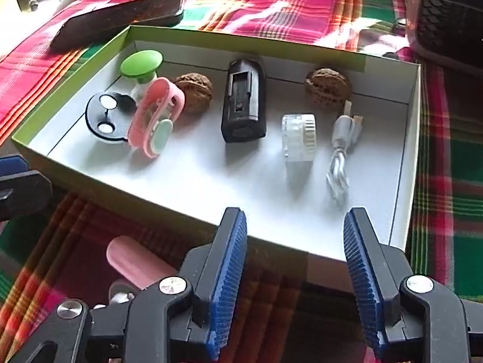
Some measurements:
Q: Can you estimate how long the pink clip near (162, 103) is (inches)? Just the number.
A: 2
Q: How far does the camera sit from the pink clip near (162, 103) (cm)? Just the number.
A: 21
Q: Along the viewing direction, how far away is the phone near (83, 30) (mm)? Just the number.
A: 334
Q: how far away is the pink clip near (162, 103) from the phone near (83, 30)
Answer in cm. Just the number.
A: 22
